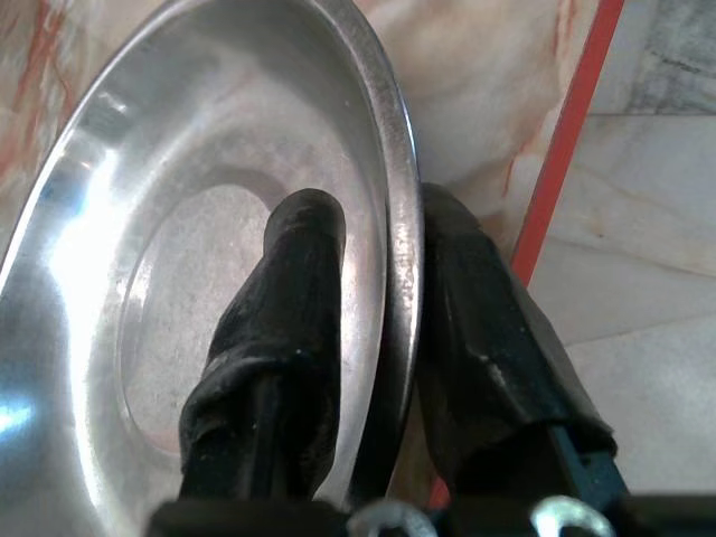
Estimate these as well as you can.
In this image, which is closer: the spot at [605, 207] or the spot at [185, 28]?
The spot at [185, 28]
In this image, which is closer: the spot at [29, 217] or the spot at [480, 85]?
The spot at [480, 85]
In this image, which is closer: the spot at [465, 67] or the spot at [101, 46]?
The spot at [465, 67]
